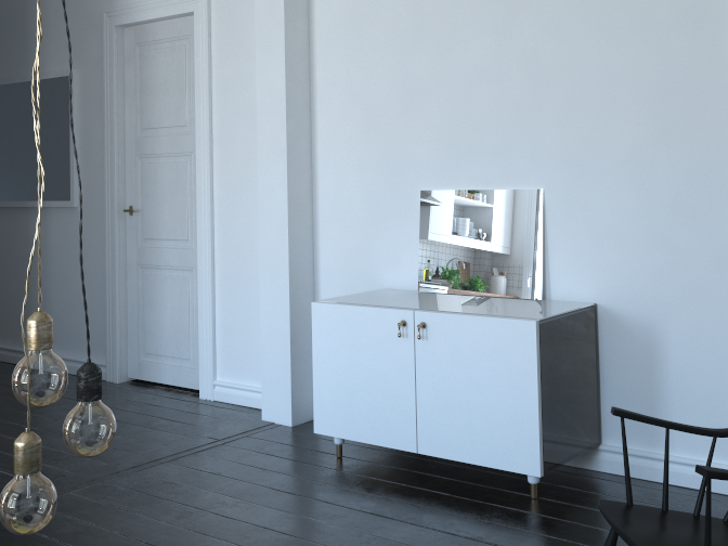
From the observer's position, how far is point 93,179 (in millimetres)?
6526

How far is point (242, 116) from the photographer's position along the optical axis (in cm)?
557

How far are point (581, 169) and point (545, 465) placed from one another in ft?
19.2

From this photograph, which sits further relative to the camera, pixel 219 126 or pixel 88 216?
pixel 88 216

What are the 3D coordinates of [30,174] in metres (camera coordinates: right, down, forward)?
(-2.41, -0.71, 6.96)

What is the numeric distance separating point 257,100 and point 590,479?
2.59 metres

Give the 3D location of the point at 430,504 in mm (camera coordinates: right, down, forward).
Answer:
(270, 915, 3993)

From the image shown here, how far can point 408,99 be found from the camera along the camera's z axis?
4.80m

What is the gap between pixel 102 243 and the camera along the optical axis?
651 cm

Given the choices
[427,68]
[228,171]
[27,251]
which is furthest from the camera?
[27,251]

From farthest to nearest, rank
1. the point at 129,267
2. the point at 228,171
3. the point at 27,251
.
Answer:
the point at 27,251 > the point at 129,267 > the point at 228,171

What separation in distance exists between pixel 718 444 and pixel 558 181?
50.5 inches

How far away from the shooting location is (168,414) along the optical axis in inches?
221

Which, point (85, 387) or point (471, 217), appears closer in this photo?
point (85, 387)

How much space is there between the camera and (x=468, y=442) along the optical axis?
4.09 meters

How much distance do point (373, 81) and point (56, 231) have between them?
3003 millimetres

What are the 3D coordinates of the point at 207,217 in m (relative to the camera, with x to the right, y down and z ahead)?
(-0.94, -0.34, 5.80)

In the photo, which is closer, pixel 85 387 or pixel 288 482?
pixel 85 387

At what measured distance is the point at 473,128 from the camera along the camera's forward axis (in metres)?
4.57

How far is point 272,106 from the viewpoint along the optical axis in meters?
5.13

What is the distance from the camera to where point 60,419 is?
5.56 m

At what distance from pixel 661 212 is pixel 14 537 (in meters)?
2.85

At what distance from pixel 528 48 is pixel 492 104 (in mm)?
324
